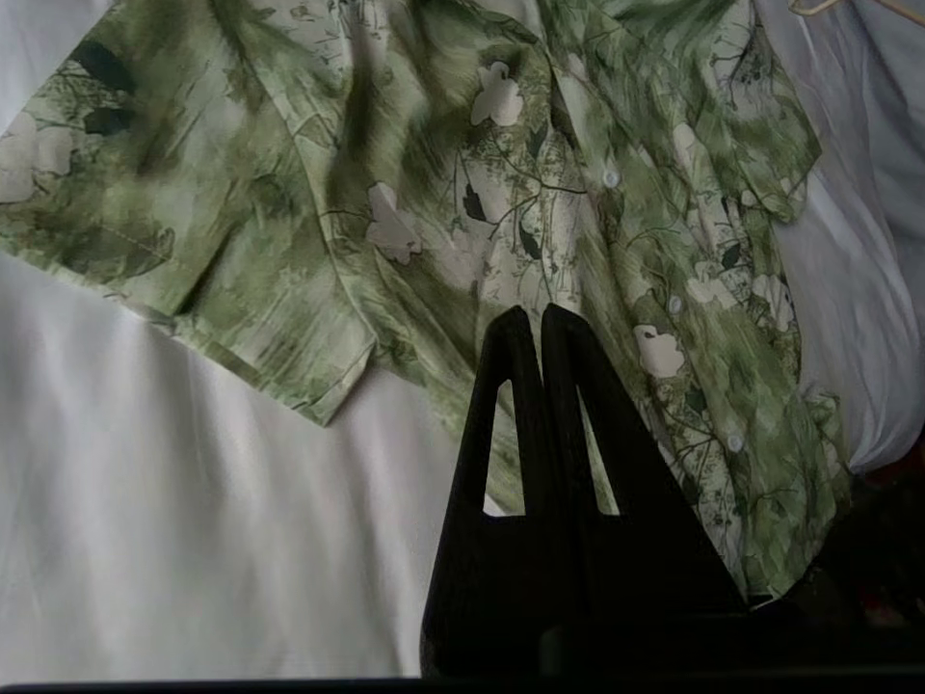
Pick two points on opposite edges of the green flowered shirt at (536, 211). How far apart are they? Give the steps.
True size ≈ 50.4 cm
Opposite edges: (89, 35), (793, 313)
Size in the image = √((793 - 89)² + (313 - 35)²) = 757 px
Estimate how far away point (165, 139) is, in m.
0.293
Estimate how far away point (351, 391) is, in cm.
32.4
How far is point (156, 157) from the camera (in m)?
0.288
